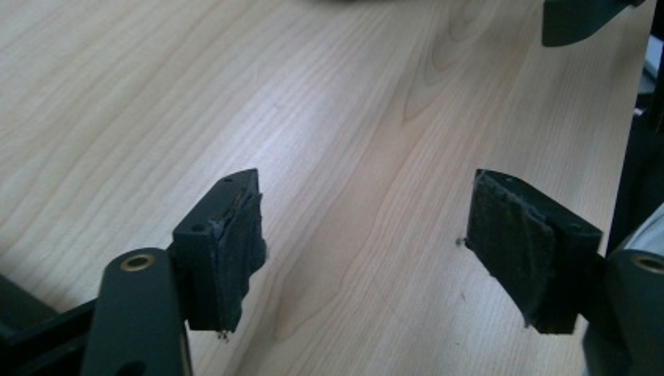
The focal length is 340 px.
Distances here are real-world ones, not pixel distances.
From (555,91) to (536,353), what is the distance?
0.162m

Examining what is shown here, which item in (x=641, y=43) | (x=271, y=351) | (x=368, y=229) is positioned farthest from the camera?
(x=641, y=43)

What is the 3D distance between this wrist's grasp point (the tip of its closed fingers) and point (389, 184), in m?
0.063

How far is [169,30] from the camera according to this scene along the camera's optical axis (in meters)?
0.183

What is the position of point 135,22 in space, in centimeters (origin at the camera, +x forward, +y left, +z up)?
(18.1, 10.5, 8.9)

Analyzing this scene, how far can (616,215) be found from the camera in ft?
0.650

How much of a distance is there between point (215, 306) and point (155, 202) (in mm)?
92

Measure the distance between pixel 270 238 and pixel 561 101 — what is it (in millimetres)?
204

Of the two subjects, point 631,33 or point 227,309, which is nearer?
point 227,309

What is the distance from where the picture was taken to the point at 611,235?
0.190 m

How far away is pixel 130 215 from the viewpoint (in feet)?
0.472

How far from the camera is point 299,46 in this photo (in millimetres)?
195

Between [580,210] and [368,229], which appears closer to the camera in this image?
[368,229]

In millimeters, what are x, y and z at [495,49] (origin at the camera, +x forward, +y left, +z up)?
(225, -109, 92)

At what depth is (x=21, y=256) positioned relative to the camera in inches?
5.14

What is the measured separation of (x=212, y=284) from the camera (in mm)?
72

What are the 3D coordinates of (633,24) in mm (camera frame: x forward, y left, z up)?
(265, -236, 128)

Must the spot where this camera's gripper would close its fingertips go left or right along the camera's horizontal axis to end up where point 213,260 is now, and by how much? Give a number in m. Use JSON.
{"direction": "left", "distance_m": 0.035}

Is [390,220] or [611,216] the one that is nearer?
[390,220]

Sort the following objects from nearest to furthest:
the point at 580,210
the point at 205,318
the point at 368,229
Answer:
the point at 205,318 < the point at 368,229 < the point at 580,210

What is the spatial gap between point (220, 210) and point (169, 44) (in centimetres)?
14.3

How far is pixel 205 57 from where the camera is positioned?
18.0 centimetres

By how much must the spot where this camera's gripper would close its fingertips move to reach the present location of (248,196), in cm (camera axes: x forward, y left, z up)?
(-2.2, 3.2, 0.0)

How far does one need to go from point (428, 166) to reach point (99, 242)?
0.155m

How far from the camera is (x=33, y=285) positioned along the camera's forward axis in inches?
5.03

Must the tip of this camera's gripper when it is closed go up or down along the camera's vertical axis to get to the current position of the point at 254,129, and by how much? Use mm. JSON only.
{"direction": "up", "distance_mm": 31}

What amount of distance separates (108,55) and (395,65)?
0.154 metres
